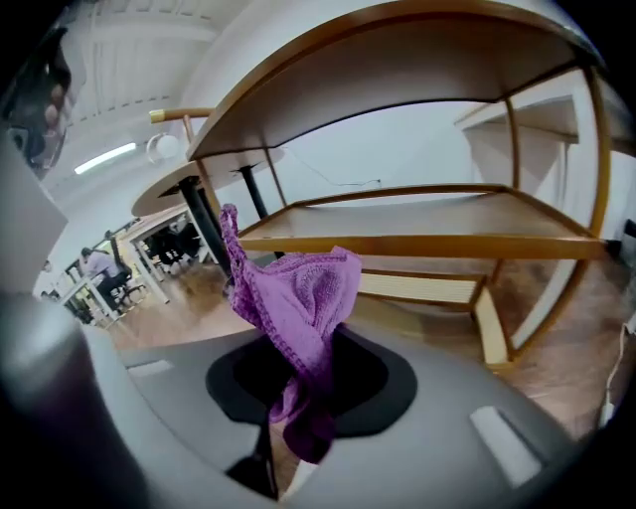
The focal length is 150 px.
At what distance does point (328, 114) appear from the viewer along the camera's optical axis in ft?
0.894

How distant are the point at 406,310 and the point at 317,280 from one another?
56.3 cm

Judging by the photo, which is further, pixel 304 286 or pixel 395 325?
pixel 395 325

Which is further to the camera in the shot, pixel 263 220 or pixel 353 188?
pixel 353 188

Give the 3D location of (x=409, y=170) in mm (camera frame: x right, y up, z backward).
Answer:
(607, 538, -824)

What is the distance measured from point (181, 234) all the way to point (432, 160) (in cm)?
260.9

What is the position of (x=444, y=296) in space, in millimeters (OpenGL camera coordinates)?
(496, -175, -470)

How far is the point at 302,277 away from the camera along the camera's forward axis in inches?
3.72

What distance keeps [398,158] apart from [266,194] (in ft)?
4.523

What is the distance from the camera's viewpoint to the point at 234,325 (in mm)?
703

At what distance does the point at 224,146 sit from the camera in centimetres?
25.3

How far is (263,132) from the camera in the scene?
26.8 centimetres

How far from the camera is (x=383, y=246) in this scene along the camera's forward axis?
0.151 m

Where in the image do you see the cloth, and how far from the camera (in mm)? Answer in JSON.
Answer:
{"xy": [298, 288], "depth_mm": 92}

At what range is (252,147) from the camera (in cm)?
34.4

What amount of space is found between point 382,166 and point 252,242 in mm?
1027

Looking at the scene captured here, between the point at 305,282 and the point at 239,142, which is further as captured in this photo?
the point at 239,142

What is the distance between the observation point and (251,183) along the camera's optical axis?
862 mm
